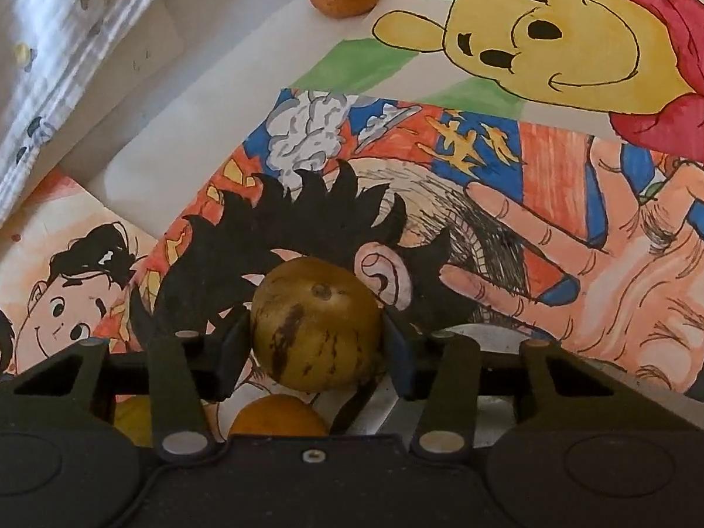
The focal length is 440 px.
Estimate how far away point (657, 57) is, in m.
0.203
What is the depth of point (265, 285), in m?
0.138
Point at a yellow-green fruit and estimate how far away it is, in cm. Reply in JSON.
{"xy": [314, 316], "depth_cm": 12.5}
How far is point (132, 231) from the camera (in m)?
0.249
